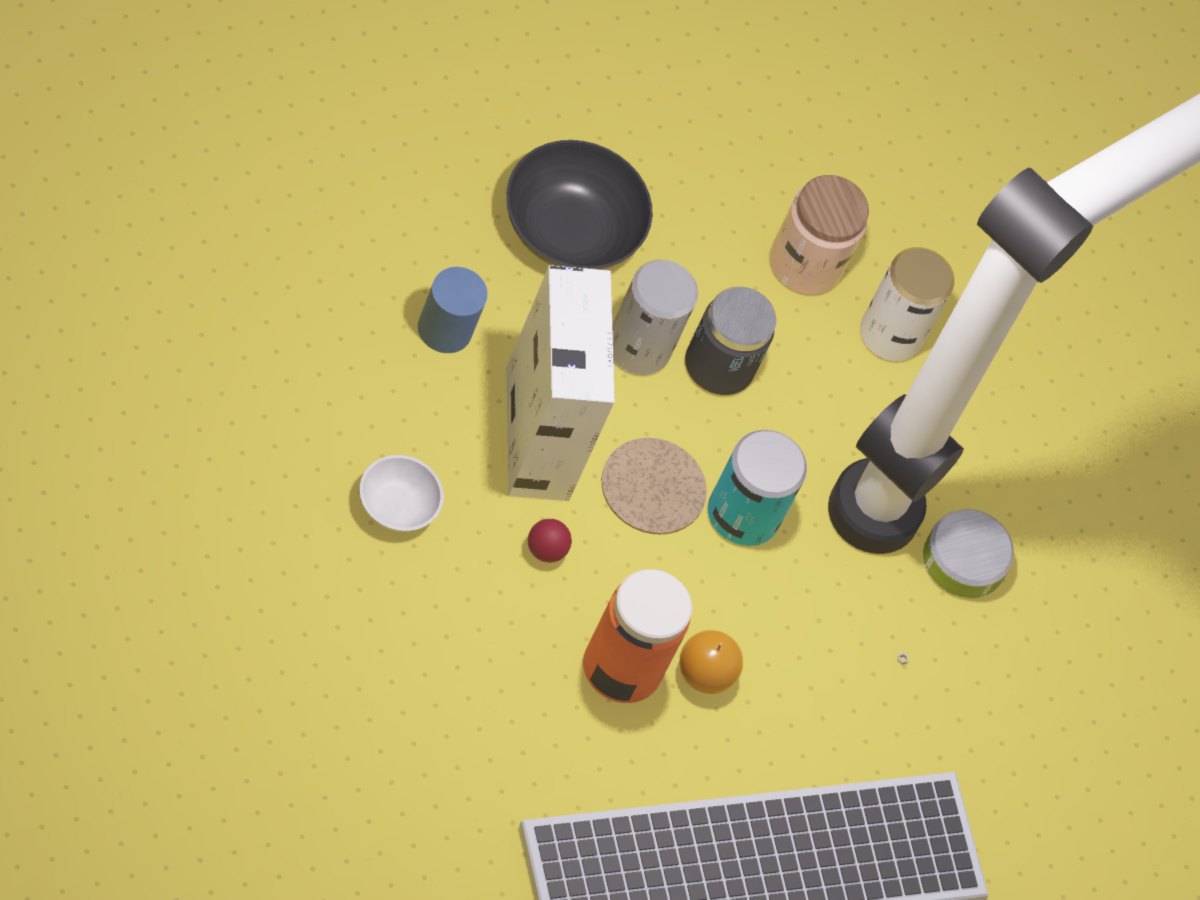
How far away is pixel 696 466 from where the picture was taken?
5.296 meters

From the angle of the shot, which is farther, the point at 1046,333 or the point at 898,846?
the point at 1046,333

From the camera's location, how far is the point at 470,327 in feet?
17.277

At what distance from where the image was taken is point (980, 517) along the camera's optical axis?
530.2 cm

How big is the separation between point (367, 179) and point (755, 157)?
15.97 inches

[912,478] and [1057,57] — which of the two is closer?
[912,478]

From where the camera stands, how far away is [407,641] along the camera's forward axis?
5139 mm

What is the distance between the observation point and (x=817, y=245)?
533.9 centimetres

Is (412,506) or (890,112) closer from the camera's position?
(412,506)

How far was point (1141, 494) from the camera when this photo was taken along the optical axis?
17.710 feet

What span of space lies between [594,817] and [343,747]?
0.801 ft

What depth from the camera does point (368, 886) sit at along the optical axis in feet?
16.432

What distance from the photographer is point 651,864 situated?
16.614 ft

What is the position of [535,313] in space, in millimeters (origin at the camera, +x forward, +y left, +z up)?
(5181, 62, 131)

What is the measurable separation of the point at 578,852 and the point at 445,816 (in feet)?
0.422

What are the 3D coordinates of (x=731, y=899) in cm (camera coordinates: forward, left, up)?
(506.5, -12.3, -42.0)

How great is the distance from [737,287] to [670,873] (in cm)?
60.1
